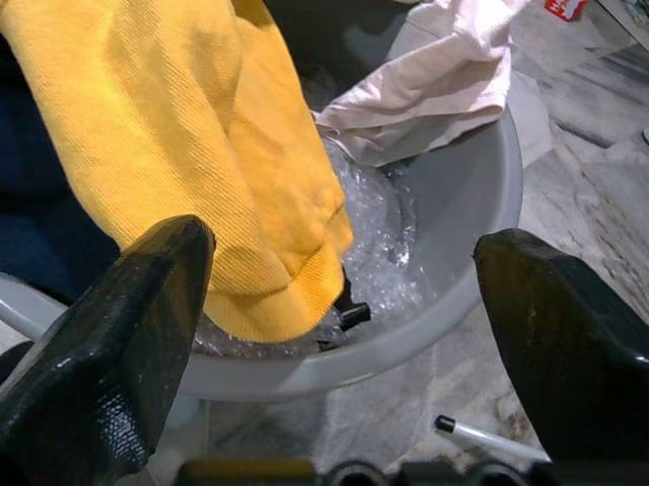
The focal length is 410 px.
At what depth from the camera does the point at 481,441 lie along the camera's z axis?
2.532ft

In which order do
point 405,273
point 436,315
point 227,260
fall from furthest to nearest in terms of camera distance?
point 405,273 > point 436,315 > point 227,260

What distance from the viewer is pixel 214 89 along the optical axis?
0.144 m

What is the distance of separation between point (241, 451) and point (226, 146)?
0.691m

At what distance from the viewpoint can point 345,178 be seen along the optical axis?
0.297 meters

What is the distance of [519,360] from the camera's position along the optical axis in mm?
84

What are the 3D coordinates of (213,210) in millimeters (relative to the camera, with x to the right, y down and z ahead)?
(-33, -9, 125)

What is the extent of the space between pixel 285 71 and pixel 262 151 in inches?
2.52

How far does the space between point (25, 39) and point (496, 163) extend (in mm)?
246

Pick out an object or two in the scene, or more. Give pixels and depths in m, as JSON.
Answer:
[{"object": "grey basket", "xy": [451, 203], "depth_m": 0.285}]

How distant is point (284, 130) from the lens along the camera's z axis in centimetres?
19.8

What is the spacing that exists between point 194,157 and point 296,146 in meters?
0.083

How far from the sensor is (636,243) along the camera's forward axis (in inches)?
46.40

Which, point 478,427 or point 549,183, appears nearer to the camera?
point 478,427

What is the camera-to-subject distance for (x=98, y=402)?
58 mm

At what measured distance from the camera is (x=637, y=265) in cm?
114.2

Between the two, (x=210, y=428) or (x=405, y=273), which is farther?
(x=210, y=428)

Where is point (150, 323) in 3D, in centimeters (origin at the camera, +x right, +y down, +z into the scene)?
(-2.8, 1.4, 6.7)
